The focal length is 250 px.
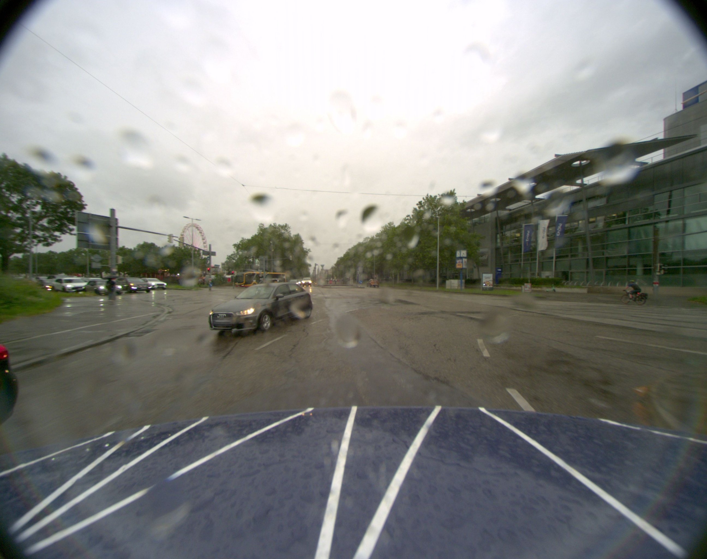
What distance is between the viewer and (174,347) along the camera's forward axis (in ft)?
20.9

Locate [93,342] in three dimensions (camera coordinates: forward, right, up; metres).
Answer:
(6.83, -7.19, -1.65)

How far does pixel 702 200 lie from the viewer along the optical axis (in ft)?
93.0

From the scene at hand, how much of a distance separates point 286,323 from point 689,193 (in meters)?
48.4

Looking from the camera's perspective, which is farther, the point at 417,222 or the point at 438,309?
the point at 417,222

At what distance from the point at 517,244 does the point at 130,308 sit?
6399 centimetres

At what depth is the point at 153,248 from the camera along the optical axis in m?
56.9

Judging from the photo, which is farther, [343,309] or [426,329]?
[343,309]

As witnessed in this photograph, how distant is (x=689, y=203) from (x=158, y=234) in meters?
58.0

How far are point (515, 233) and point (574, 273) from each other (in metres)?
20.9

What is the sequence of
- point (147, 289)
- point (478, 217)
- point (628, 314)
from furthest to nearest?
point (478, 217) → point (147, 289) → point (628, 314)

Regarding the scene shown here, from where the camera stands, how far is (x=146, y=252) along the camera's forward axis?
5429cm

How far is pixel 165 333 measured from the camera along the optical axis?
8.17 metres

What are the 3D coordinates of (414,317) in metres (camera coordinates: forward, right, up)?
(9.62, 2.31, -1.38)

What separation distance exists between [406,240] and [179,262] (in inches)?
1833

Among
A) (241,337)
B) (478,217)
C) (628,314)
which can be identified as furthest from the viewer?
(478,217)

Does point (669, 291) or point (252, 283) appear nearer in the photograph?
point (669, 291)

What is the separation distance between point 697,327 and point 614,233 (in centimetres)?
6126

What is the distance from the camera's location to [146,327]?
9.12 metres

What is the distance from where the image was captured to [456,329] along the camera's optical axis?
7.47m

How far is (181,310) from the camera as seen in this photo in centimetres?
1332

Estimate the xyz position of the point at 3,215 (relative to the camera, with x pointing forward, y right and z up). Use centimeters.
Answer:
(2197, -3113, 586)

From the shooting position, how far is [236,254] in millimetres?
58721
